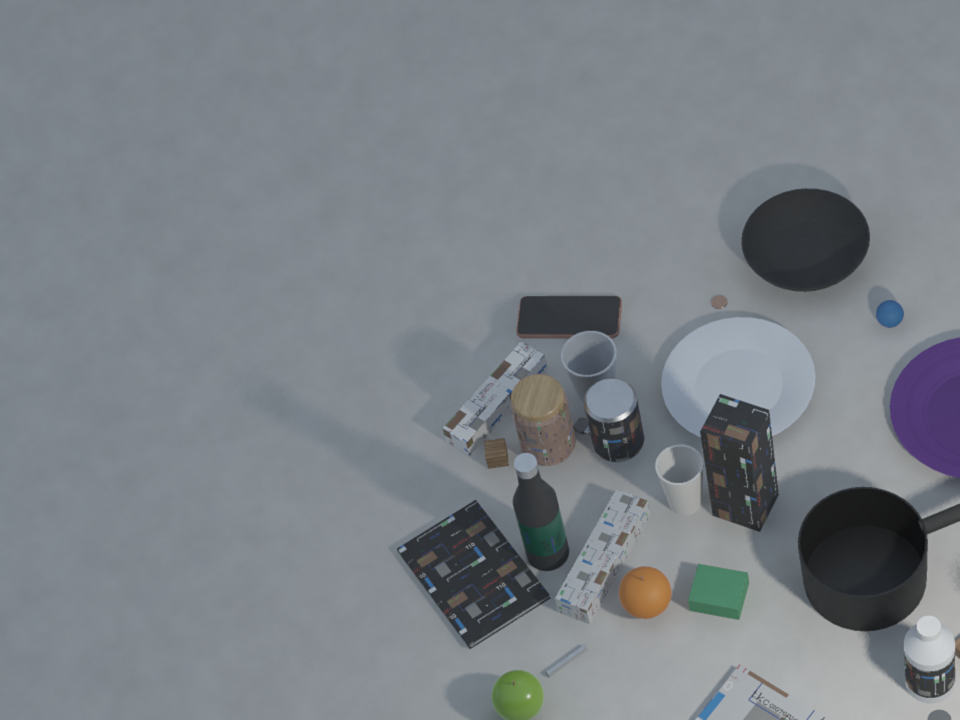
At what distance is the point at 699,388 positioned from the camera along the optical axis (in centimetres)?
379.9

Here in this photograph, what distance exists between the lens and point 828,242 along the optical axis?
3912mm

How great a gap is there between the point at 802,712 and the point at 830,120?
1.01m

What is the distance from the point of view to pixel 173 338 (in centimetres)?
399.8

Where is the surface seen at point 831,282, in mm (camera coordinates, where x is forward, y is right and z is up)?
(3852, 508, 112)

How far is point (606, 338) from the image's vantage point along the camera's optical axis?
12.367 ft

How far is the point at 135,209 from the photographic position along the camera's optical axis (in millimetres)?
4155

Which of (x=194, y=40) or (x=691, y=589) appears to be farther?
(x=194, y=40)

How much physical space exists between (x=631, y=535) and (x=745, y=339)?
36.8 centimetres

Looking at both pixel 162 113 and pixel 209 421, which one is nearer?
pixel 209 421

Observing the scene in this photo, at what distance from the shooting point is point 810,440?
3725 millimetres

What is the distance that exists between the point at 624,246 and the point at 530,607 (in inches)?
24.60

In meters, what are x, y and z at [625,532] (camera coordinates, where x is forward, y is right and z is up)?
(3.638, 0.199, -0.235)

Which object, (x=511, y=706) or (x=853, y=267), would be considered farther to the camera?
(x=853, y=267)

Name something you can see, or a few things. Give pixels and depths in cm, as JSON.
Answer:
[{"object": "bottle", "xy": [929, 661], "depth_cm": 338.1}, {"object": "box", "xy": [602, 556], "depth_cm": 362.2}]

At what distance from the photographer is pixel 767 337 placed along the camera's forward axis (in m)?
3.82

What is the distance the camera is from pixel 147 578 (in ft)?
12.34

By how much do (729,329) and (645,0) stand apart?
67.4 cm
